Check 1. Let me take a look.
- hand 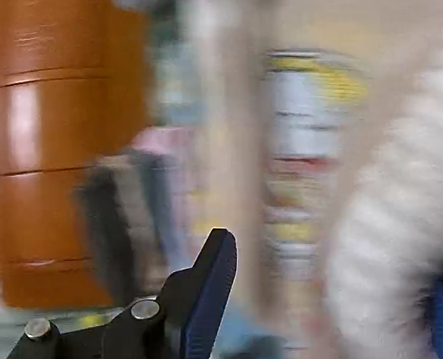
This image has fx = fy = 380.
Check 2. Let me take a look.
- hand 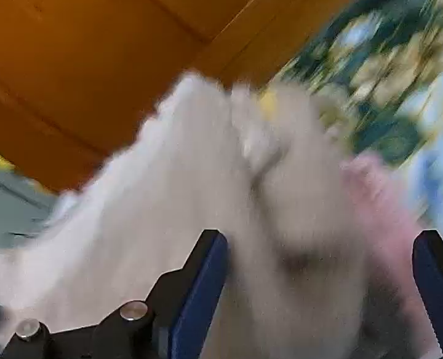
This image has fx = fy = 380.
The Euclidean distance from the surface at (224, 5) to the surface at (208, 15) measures 3.1 cm.
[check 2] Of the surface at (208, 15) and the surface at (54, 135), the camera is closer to the surface at (208, 15).
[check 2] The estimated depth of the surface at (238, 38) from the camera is 58.5 cm.
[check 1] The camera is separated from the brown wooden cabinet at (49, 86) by 103.4 cm.
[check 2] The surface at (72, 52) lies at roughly 55.5 cm from the camera.
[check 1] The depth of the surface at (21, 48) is 100.9 cm.
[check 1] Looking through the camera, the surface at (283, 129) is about 28.1 cm away.
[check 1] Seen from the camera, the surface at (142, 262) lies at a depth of 64.1 cm.
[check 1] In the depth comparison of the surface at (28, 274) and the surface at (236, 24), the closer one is the surface at (236, 24).
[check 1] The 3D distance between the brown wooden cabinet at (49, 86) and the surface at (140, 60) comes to 29.7 cm.
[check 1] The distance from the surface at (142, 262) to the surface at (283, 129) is 44.5 cm.
